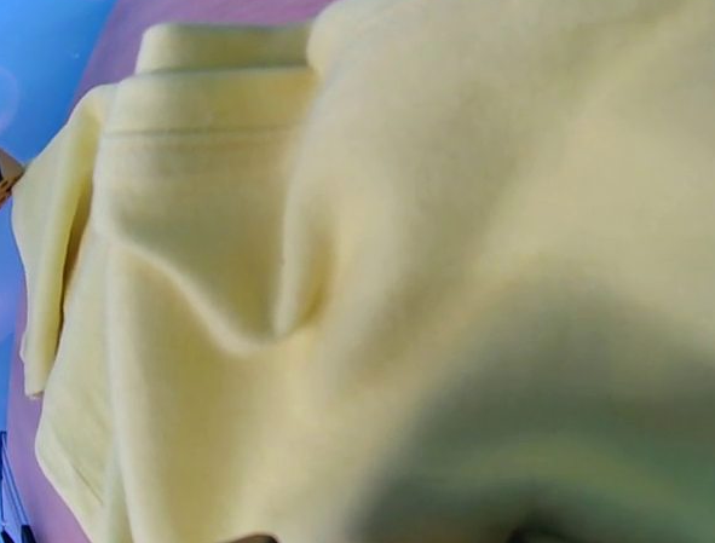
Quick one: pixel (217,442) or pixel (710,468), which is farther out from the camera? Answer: Pixel (217,442).
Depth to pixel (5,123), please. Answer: 20.5in.
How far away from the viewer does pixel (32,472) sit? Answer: 15.2in.
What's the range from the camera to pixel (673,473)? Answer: 2.8in.
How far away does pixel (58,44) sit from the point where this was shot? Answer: 21.5in.
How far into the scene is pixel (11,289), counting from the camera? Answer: 22.3in.
